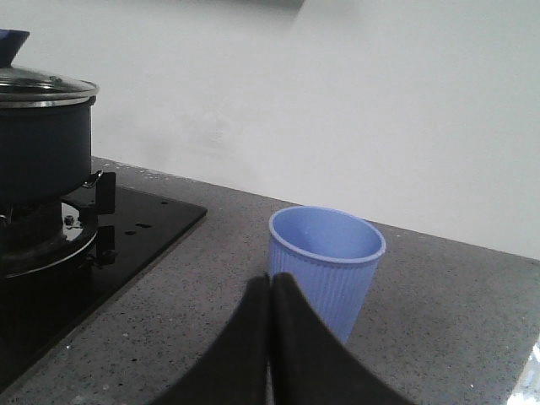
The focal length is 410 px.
**Question:** What distance is the spot at (162, 127) from the camera at?
**Answer:** 61.6 cm

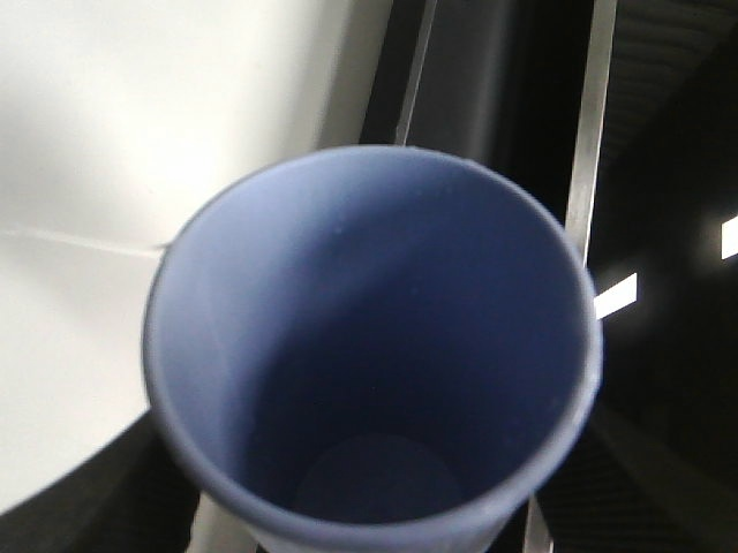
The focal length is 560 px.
**Question:** What distance is the spot at (37, 204) from the camera at?
**Answer:** 34.0 cm

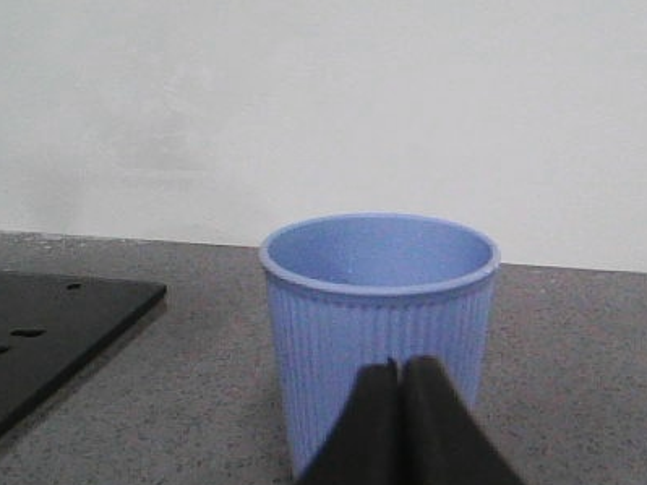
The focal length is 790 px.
**Question:** What distance is the spot at (258, 150) from the camera at?
**Answer:** 57.2 cm

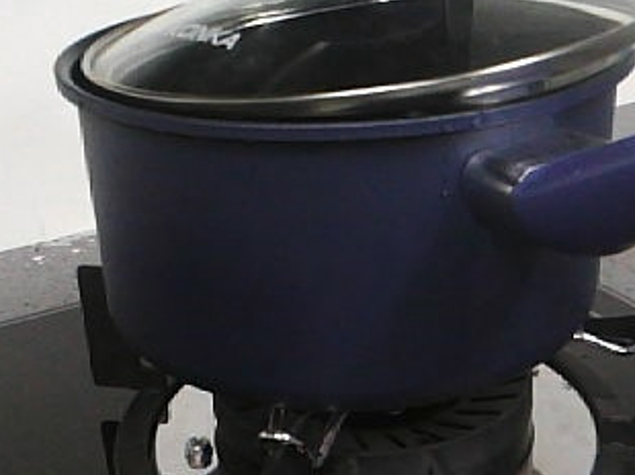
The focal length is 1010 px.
**Question:** What distance is the spot at (203, 447) from the camera at?
**Answer:** 35.1 cm

